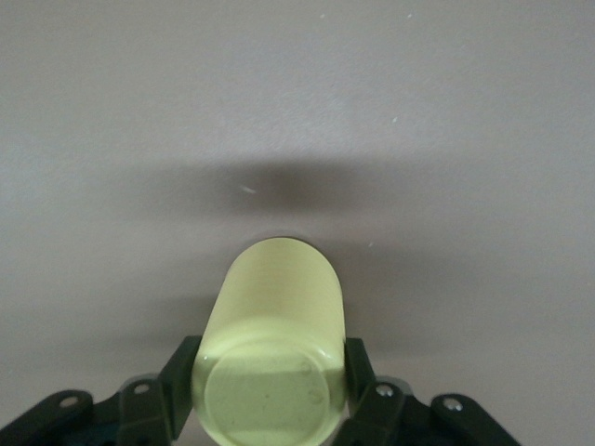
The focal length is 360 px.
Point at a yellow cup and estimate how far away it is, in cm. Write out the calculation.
Position in the image: (270, 372)
Edge pixels: (202, 341), (343, 341)
Apparent size = 343 - 202 = 141 px
Actual size ≈ 5.2 cm
Distance = focal length × actual size / apparent size = 360 × 5.2 / 141 = 13.3 cm
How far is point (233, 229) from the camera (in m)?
0.21
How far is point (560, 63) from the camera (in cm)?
19.1
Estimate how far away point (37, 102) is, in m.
0.20
